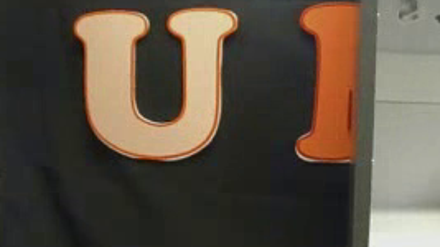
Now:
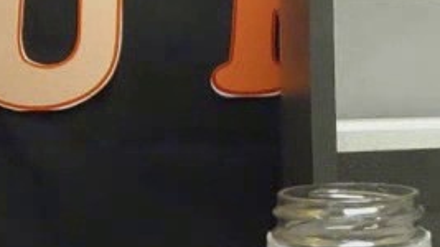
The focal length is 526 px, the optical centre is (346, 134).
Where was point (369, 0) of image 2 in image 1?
[422, 109]
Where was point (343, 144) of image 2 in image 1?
out of view
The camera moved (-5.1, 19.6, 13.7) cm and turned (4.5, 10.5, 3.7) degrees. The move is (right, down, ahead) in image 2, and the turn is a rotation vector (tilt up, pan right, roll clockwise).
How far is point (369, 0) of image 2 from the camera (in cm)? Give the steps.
Same point in image 1: (422, 109)
Lens distortion: too large to triangulate
Estimated depth: about 60.7 cm
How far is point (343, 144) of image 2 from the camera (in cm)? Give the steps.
Same point in image 1: out of view, so can't triangulate
Estimated depth: about 31.7 cm
